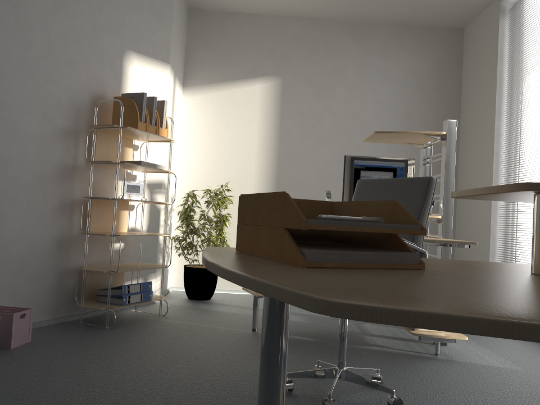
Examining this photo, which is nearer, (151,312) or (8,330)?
(8,330)

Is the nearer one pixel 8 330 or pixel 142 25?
pixel 8 330

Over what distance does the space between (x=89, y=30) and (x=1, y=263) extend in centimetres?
175

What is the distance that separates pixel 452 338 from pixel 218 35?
3839 mm

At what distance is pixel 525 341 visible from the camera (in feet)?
12.1

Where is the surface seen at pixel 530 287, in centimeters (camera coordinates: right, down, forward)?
(34, 11, 64)

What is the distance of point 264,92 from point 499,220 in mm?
2651

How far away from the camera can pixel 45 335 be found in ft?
10.2

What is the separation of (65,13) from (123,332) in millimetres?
2201

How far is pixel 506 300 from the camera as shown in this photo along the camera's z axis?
0.51m

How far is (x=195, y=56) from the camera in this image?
531cm

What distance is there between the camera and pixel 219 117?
17.4 ft

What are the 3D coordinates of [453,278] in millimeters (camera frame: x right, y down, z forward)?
(261, 108, 707)

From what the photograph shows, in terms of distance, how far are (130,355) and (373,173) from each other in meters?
2.08

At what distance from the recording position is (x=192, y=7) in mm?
5284

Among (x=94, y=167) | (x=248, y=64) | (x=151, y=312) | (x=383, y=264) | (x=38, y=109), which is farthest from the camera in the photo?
(x=248, y=64)

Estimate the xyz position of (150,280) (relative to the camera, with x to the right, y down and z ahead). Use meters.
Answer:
(-1.04, 0.68, 4.37)

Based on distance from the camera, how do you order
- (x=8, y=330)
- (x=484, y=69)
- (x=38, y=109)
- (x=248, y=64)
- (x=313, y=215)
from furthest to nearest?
(x=248, y=64) → (x=484, y=69) → (x=38, y=109) → (x=8, y=330) → (x=313, y=215)

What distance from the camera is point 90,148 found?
145 inches

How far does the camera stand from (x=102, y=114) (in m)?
3.78

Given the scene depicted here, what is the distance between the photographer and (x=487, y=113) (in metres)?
4.73

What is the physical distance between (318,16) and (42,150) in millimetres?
3283

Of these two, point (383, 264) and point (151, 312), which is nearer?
point (383, 264)
